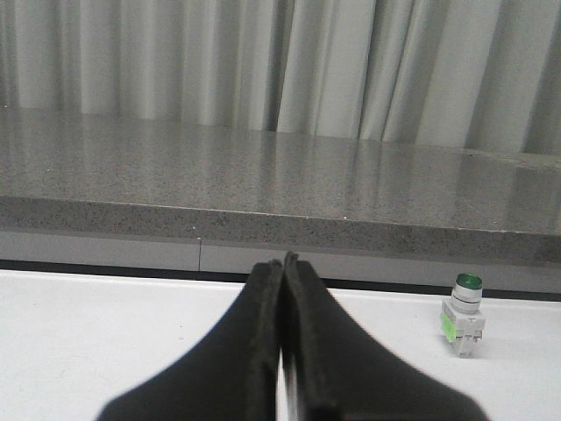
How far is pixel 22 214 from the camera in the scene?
511 millimetres

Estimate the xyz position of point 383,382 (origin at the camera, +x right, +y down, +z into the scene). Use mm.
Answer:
(15, 28, 63)

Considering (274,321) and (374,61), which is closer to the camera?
(274,321)

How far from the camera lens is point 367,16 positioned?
1.044 m

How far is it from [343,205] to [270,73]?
0.615m

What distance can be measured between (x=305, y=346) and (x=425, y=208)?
55.4cm

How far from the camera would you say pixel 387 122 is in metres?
1.150

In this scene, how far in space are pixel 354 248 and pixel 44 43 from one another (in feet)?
3.184

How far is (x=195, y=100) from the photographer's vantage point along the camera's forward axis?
3.677ft

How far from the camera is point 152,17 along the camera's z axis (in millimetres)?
1032

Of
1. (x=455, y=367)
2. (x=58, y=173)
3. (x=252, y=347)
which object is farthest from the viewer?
(x=58, y=173)

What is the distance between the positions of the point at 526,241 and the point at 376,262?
18.6cm

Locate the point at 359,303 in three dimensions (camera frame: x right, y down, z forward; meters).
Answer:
(0.096, 0.138, 0.528)

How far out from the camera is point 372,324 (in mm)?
489

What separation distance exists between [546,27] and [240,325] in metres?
1.291

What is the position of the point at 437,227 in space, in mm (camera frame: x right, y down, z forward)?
(192, 45, 530)

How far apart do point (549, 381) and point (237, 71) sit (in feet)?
3.058

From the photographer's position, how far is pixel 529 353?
45.1 cm

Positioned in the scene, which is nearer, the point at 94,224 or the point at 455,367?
the point at 455,367

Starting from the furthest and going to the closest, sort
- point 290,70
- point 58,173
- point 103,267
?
point 290,70 > point 58,173 > point 103,267

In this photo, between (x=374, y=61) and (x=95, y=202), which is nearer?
(x=95, y=202)

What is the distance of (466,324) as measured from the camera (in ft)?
1.412

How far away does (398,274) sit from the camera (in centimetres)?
55.6
